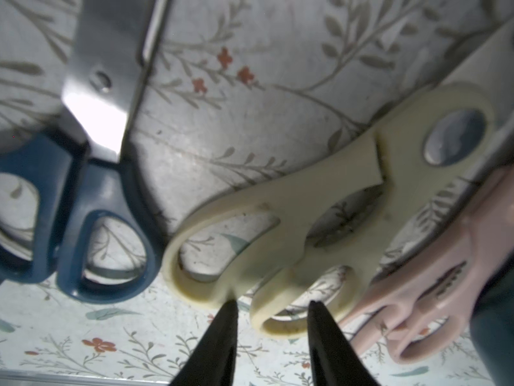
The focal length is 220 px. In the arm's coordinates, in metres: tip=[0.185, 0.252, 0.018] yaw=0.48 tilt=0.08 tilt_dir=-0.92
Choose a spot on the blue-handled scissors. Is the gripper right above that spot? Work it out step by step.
Blue-handled scissors: at (78, 172)
Where the gripper would land: (277, 304)
Gap right in the picture ≈ -0.063 m
Gap up in the picture ≈ 0.061 m
Picture right, in the arm's axes = (cos(yaw), sin(yaw)) = (cos(0.48), sin(0.48)) = (0.887, 0.462)
Picture up, in the arm's axes = (-sin(yaw), cos(yaw)) = (-0.462, 0.887)
Move = gap right × picture right + gap up × picture up = -0.063 × (0.887, 0.462) + 0.061 × (-0.462, 0.887) = (-0.084, 0.025) m
New position = tip + move = (0.185, 0.252) + (-0.084, 0.025) = (0.101, 0.277) m
Distance to move = √((-0.084)² + 0.025²) = 0.088 m
Lined up (within 0.02 m)? 0.088 ≥ 0.02, so no
